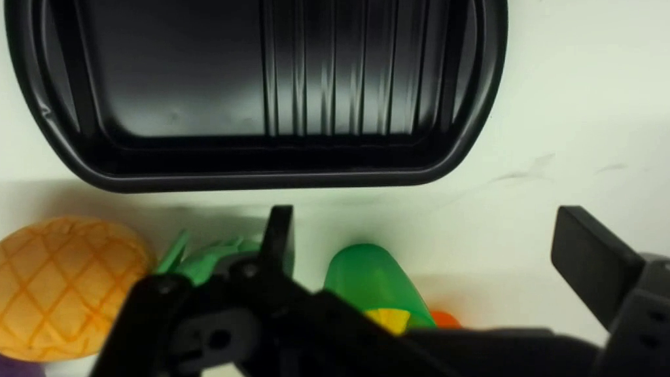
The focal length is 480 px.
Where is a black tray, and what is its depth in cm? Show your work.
Position in the image: (245, 57)
Endpoints: (12, 58), (503, 58)
Span in pixels = 503 - 12 = 491 px
Real span ~ 26.4 cm
Distance = focal length * real span / span in pixels = 480 * 26.4 / 491 = 25.8 cm
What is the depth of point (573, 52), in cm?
29.2
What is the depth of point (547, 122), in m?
0.31
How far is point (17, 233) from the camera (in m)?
0.28
